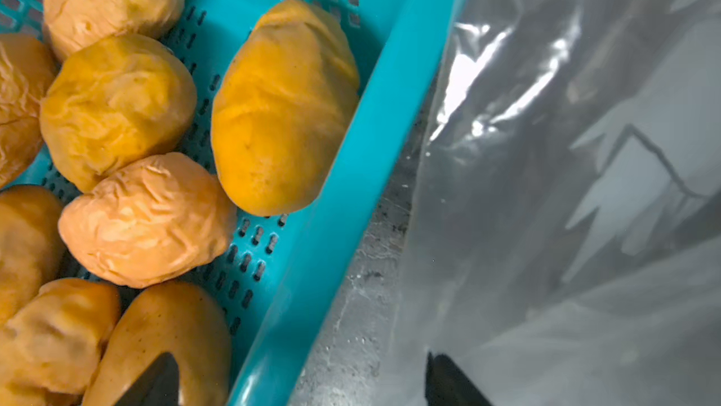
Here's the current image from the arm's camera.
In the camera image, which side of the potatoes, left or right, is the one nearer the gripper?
right
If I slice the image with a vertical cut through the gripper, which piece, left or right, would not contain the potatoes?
right
